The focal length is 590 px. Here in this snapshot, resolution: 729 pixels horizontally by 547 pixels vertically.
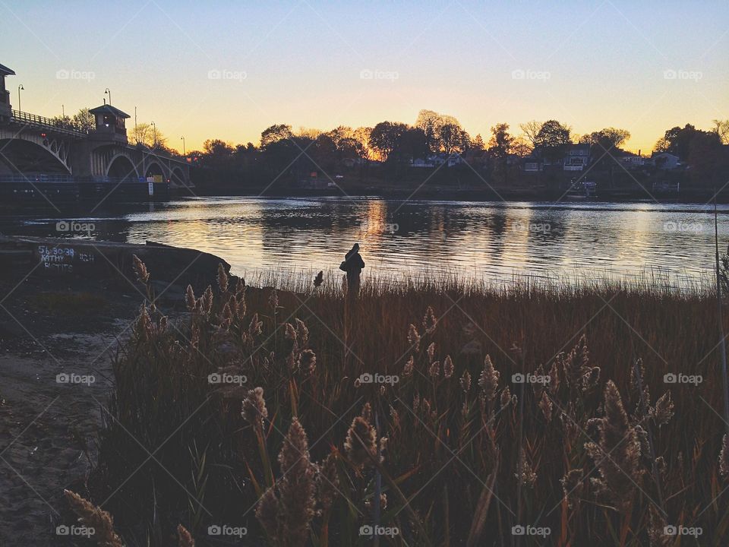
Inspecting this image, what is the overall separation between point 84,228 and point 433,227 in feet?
103

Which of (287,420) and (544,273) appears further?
(544,273)

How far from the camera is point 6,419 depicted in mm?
4906

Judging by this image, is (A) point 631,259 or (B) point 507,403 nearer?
(B) point 507,403

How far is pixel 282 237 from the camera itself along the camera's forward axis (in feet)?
154

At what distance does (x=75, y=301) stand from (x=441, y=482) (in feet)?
29.6

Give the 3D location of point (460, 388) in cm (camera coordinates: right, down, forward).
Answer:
(77, 92, 471)

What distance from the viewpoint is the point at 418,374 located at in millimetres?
4738

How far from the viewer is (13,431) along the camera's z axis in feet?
15.3

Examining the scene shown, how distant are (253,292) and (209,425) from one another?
7374 mm

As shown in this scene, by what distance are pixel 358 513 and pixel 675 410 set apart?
9.15 feet

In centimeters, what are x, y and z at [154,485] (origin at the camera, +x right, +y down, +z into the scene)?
(-130, 131, 364)

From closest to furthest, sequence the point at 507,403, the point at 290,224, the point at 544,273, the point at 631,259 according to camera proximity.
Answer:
the point at 507,403
the point at 544,273
the point at 631,259
the point at 290,224

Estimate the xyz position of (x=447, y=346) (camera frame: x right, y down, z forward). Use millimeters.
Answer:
(871, 767, 6176)

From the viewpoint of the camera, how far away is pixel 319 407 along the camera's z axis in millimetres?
4195

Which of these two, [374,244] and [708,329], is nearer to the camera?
[708,329]

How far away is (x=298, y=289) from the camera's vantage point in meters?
15.2

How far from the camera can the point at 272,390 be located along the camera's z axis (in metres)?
4.57

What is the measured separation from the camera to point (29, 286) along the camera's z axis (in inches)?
465

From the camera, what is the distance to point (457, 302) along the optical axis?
10.9 meters

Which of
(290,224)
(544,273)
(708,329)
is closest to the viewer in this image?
(708,329)

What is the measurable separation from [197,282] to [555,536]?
1301 centimetres

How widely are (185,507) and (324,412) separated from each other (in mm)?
1044
